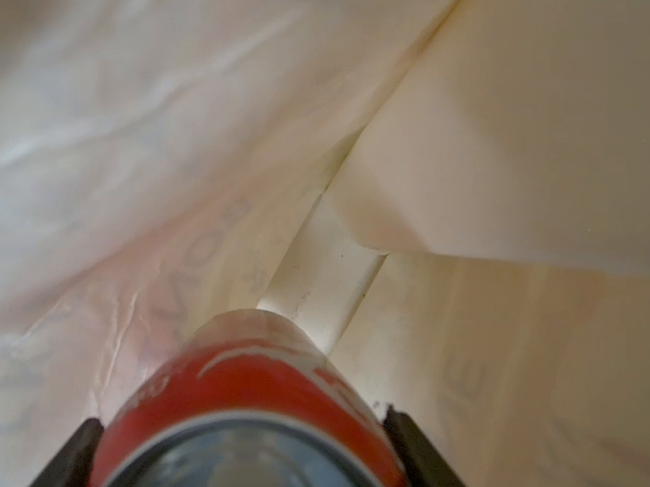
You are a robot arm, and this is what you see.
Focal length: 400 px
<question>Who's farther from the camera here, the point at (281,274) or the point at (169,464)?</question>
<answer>The point at (281,274).</answer>
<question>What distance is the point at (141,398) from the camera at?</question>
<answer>70 millimetres.</answer>
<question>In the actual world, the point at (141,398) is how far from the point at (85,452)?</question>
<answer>22 millimetres.</answer>
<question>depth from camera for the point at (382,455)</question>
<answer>71 millimetres.</answer>
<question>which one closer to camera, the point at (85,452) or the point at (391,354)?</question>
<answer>The point at (85,452).</answer>
